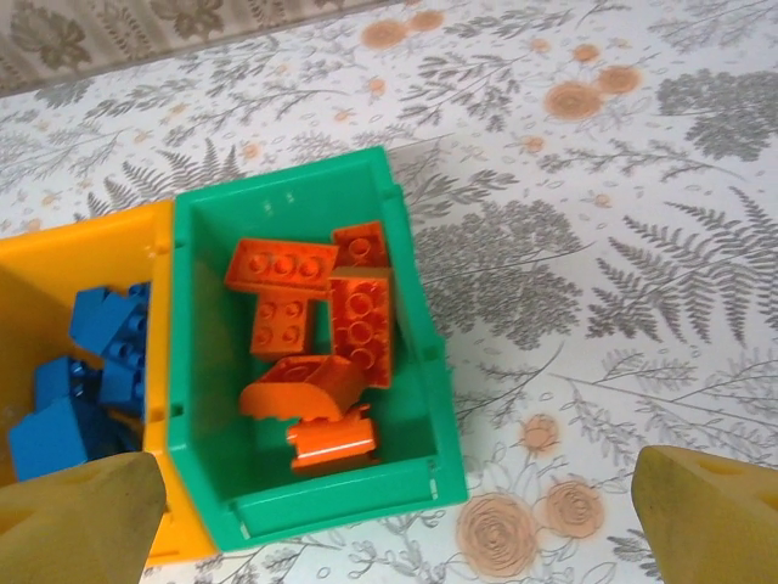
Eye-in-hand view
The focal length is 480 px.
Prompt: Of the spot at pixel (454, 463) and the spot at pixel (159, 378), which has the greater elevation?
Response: the spot at pixel (159, 378)

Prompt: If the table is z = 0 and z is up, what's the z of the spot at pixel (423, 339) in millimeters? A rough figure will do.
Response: 78 mm

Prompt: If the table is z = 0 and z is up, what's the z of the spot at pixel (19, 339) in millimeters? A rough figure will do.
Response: 48 mm

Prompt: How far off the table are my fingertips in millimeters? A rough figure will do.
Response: 171 mm

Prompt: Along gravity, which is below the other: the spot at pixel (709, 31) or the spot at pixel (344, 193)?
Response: the spot at pixel (709, 31)

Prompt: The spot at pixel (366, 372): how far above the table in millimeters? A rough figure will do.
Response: 20 mm

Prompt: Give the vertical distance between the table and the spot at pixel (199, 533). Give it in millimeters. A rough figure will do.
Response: 42 mm

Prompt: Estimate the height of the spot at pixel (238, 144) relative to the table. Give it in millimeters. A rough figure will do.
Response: 0 mm

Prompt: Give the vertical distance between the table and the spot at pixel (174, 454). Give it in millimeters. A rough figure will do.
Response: 78 mm

